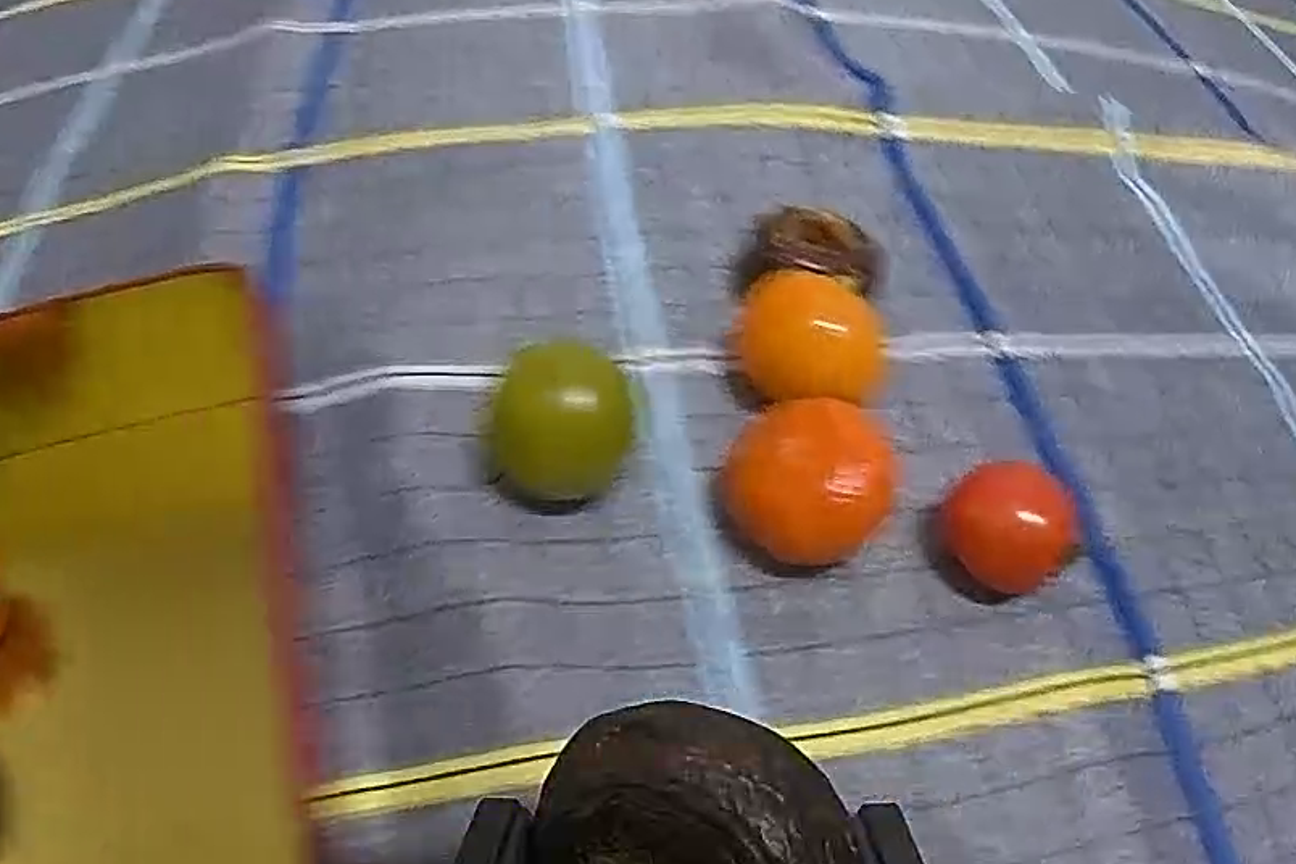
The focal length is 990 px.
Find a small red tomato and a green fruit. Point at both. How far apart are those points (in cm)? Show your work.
Small red tomato: pixel (1006, 516), depth: about 21.2 cm
Green fruit: pixel (560, 429), depth: about 21.2 cm
Offset across the image: about 10.0 cm
Depth offset = 21.2 - 21.2 = 0.0 cm
Distance = sqrt(offset across the image^2 + depth offset^2) = sqrt(10.0^2 + 0.0^2) = 10.0 cm
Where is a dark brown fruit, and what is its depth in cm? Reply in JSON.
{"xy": [693, 858], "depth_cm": 9.9}
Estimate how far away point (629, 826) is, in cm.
10.1
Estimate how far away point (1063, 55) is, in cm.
39.4
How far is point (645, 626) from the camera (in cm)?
21.7
